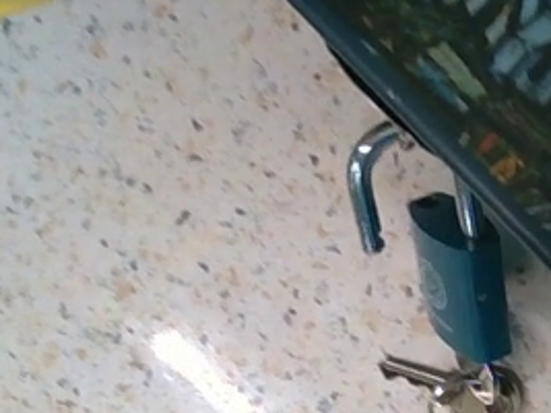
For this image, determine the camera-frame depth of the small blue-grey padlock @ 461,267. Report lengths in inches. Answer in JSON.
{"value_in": 5.7}
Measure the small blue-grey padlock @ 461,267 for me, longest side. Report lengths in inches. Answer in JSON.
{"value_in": 1.3}
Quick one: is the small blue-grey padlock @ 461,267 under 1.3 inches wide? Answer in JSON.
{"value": true}
